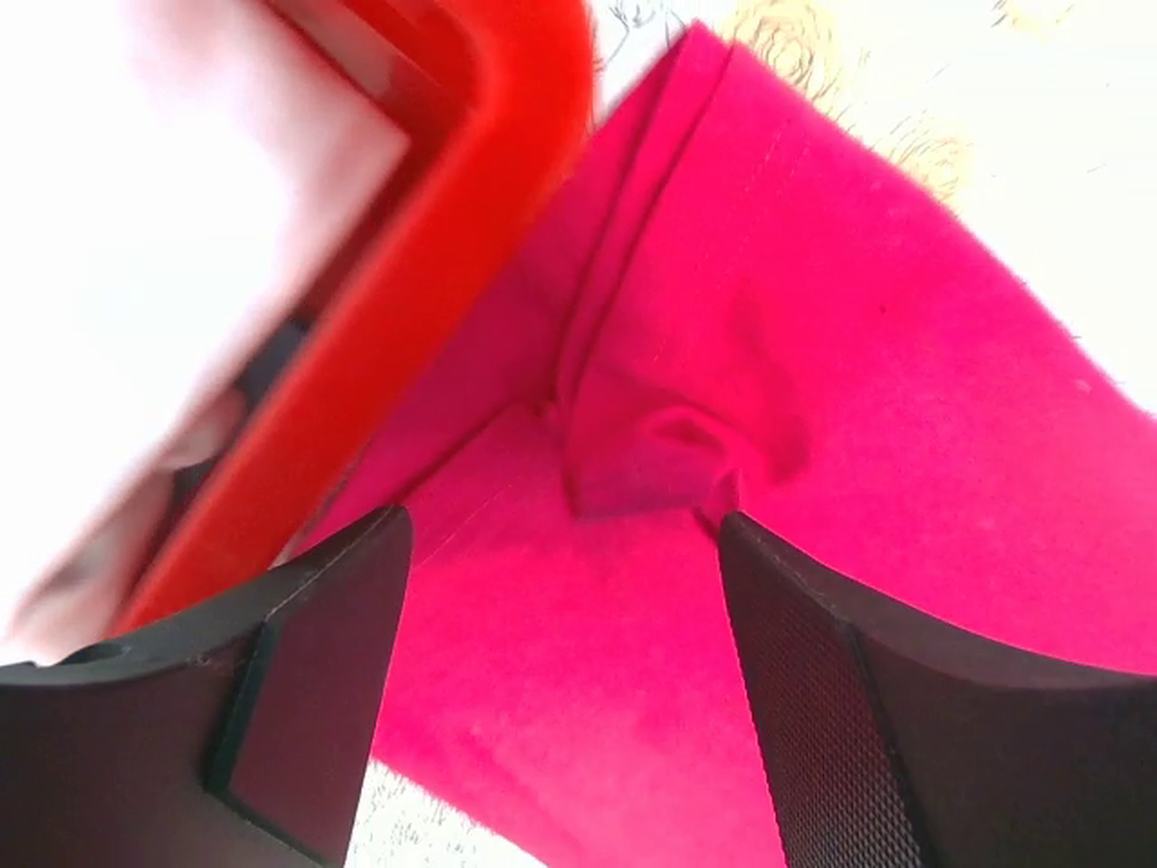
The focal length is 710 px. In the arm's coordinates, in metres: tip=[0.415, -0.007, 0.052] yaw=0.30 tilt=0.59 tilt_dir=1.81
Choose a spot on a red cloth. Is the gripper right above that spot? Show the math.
Red cloth: at (742, 317)
Spot straight below the gripper: (554, 474)
Gap right in the image ~ 0.045 m
Gap up in the image ~ 0.040 m
Image right, in the arm's axes = (cos(yaw), sin(yaw)) = (cos(0.30), sin(0.30)) = (0.955, 0.296)
Image up, in the arm's axes = (-sin(yaw), cos(yaw)) = (-0.296, 0.955)
Move = gap right * image right + gap up * image up = 0.045 * (0.955, 0.296) + 0.040 * (-0.296, 0.955) = (0.031, 0.052) m
Target = tip + move = (0.415, -0.007) + (0.031, 0.052) = (0.446, 0.045) m
Distance to move = sqrt(0.031**2 + 0.052**2) = 0.061 m
Lined up (within 0.02 m)? 0.061 >= 0.02, so no
